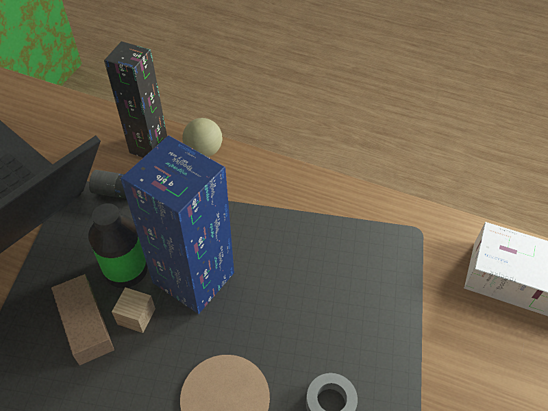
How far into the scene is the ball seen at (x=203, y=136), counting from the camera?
around 81.8 centimeters
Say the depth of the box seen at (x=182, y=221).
around 55.9 centimeters
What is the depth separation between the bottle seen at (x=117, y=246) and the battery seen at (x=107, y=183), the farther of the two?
around 12.7 centimeters
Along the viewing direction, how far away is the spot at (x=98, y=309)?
around 67.9 centimeters
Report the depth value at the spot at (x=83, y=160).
around 65.6 centimeters
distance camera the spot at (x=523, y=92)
around 215.3 centimeters
